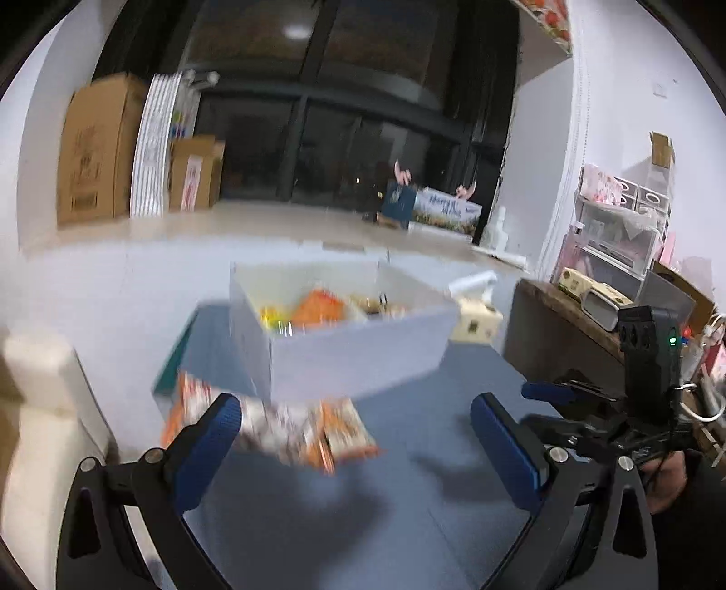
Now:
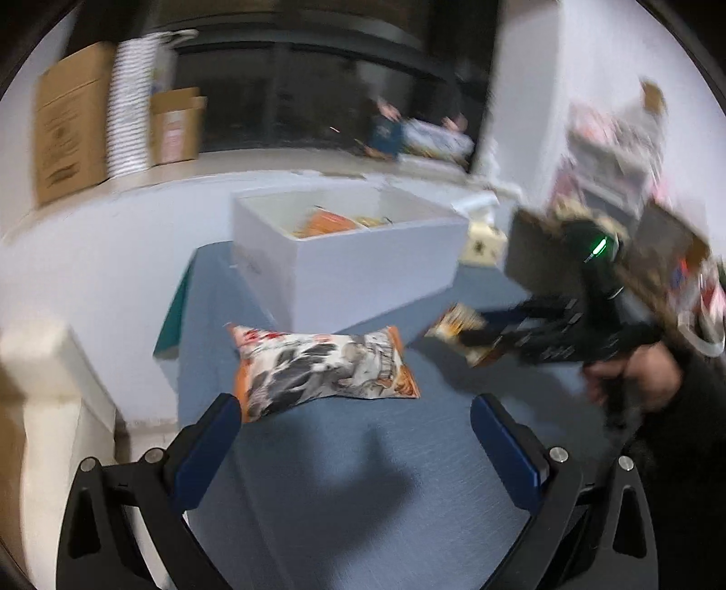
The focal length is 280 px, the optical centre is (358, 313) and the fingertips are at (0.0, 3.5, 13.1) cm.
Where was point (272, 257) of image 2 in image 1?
[254, 342]
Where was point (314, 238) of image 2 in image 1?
[291, 334]
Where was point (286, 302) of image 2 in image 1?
[265, 386]
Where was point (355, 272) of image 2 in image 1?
[332, 364]
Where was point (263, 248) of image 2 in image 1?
[248, 331]
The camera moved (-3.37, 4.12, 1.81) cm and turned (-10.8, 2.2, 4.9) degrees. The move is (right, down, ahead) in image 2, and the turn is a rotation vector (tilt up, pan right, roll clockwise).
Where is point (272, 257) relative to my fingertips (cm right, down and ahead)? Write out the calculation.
Match in image 1: (254, 342)
Lens distortion: too large to triangulate
Depth by eye: about 25.6 cm
Right of the camera: about -8.3 cm
Down from the camera: about -5.4 cm
Offset = (right, down, depth) - fingertips = (-8.3, -5.4, 25.6) - (0.0, 3.5, 13.1) = (-8.3, -8.9, 12.5) cm
Between the fingers? no
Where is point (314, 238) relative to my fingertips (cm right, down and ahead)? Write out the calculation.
Match in image 1: (291, 334)
Lens distortion: too large to triangulate
Depth by eye: about 22.0 cm
Right of the camera: about -3.6 cm
Down from the camera: about -6.1 cm
Offset = (right, down, depth) - fingertips = (-3.6, -6.1, 22.0) - (0.0, 3.5, 13.1) = (-3.6, -9.6, 8.9) cm
Between the fingers? no
